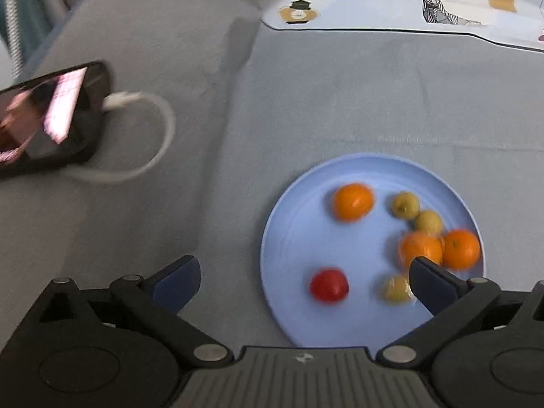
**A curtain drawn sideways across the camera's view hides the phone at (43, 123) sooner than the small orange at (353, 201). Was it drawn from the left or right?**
Left

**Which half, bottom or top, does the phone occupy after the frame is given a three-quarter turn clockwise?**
Bottom

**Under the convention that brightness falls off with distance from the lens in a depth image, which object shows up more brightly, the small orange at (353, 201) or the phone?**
The phone

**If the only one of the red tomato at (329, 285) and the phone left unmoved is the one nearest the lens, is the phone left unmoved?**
Yes

